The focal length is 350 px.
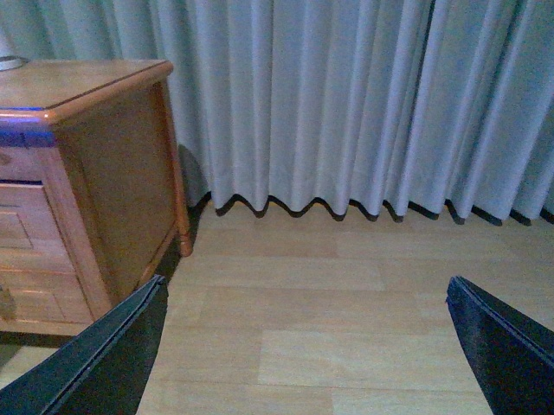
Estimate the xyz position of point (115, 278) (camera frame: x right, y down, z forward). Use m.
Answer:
(-0.276, 0.115, 0.586)

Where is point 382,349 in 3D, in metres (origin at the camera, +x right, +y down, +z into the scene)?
(0.219, 0.289, 0.716)

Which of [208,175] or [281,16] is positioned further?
[208,175]

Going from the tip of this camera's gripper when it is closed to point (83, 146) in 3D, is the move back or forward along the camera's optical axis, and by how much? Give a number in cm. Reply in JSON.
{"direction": "forward", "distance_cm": 39.2}

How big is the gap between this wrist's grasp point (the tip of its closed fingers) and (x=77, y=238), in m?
0.505

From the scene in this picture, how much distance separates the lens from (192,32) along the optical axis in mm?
872

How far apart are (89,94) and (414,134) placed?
778 mm

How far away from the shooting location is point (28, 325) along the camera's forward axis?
0.611 meters

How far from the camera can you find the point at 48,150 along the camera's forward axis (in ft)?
1.418

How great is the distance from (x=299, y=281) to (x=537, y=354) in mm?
845

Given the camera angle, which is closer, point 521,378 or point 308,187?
point 521,378

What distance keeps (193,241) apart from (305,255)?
34.5 centimetres

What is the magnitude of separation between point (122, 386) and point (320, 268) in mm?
889

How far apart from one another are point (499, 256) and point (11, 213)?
1.149m

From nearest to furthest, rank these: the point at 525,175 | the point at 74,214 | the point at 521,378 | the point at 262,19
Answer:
the point at 521,378
the point at 74,214
the point at 262,19
the point at 525,175

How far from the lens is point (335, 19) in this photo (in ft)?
2.785

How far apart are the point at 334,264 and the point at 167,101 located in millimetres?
595

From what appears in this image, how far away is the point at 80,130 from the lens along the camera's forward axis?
19.03 inches

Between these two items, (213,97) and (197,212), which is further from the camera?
(197,212)

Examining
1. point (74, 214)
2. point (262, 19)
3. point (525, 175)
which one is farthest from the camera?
point (525, 175)

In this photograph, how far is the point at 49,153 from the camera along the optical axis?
1.428 feet

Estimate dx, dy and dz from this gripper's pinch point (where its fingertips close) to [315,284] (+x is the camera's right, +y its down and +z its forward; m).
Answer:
(0.091, 0.165, 0.791)

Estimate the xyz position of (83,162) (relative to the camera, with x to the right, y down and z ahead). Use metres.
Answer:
(-0.279, -0.072, 0.493)

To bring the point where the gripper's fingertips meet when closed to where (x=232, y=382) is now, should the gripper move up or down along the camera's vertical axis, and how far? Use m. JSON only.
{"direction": "down", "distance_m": 0.304}

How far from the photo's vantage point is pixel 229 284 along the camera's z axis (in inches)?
35.04

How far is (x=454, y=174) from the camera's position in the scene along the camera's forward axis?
1069mm

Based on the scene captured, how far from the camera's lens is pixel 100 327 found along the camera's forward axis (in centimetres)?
7.7
